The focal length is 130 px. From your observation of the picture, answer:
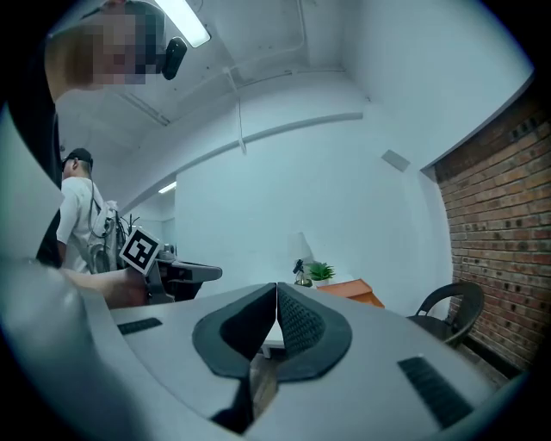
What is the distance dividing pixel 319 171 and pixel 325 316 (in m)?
1.102

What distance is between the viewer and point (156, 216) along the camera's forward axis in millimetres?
2179

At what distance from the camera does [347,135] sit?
3.238 ft

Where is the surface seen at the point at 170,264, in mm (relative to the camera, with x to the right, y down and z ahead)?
(-188, 81, 183)

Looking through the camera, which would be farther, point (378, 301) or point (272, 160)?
point (272, 160)

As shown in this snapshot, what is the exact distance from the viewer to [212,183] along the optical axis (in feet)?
4.117

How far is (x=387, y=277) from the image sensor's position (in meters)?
0.782

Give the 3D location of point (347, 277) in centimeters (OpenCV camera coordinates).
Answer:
(49.7, 41.8, 80.4)

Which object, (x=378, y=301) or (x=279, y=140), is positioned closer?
(x=378, y=301)

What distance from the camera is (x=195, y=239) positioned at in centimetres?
123.7

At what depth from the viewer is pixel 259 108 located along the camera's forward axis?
3.847 ft

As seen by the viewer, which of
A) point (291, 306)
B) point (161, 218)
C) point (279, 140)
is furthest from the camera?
point (161, 218)

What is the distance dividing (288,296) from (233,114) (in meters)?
1.815

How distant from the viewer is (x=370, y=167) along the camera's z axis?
91.3 cm

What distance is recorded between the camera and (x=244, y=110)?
3.996 feet

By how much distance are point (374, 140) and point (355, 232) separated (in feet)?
2.879

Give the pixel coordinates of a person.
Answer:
(83, 224)

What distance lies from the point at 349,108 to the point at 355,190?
867 mm
